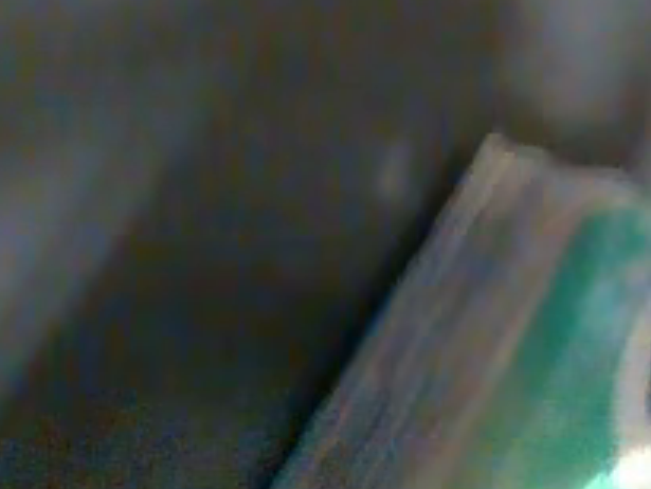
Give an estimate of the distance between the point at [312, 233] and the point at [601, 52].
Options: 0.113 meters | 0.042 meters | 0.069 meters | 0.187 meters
0.042 meters
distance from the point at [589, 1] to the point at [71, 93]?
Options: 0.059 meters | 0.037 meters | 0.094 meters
0.059 meters
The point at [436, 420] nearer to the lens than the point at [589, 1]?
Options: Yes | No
Yes
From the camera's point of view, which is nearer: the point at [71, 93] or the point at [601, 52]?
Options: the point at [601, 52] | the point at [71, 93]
the point at [71, 93]
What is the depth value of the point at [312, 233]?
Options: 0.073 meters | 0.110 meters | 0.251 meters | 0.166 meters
0.110 meters
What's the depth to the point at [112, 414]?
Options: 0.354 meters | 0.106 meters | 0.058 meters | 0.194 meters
0.106 meters
